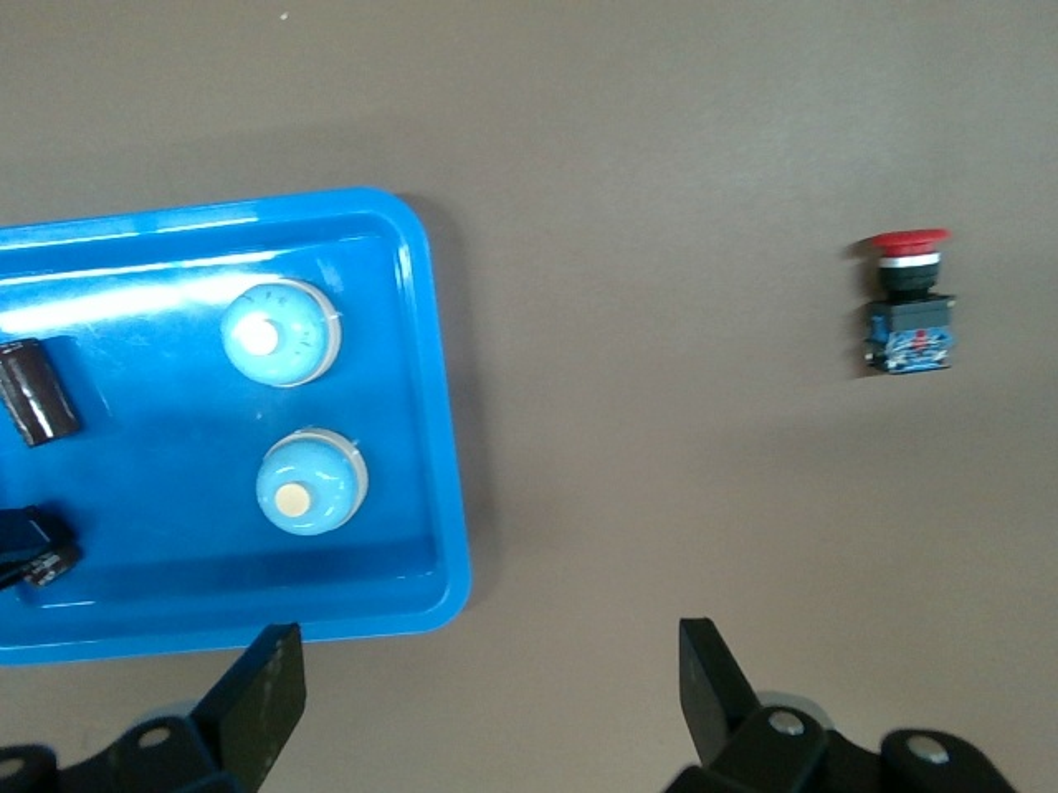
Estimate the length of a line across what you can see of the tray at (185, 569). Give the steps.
Real span ≈ 26.1 cm
Edges: (202, 207), (237, 645)
Span in pixels = √((237 - 202)² + (645 - 207)²) = 439 px
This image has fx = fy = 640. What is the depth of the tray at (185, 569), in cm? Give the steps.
Distance = focal length · real span / span in pixels = 640 · 26.1 / 439 = 38.1 cm
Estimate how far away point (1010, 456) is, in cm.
39.1
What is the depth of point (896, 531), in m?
0.40
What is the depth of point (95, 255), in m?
0.37
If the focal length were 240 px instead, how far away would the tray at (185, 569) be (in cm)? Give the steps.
Distance = focal length · real span / span in pixels = 240 · 26.1 / 439 = 14.3 cm
